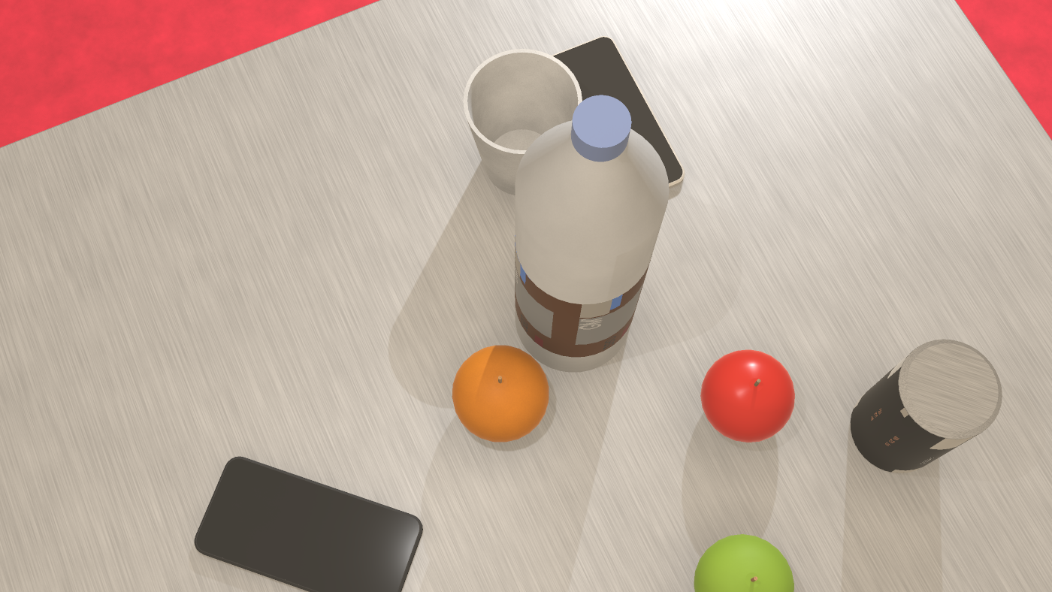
How distant is the cup seen at (x=516, y=107) from the spot at pixel (x=587, y=81), in millimeters? Return JSON.

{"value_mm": 73}

Tell me if the bottle seen at (x=584, y=234) is farther away than the phone seen at (x=306, y=532). Return JSON.

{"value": false}

Camera-wise, the cup seen at (x=516, y=107) or the spot at pixel (x=964, y=406), which is closer? Return JSON.

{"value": "spot at pixel (x=964, y=406)"}

The can seen at (x=926, y=406) is how far from the camera, in millimeters? Return JSON.

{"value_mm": 730}

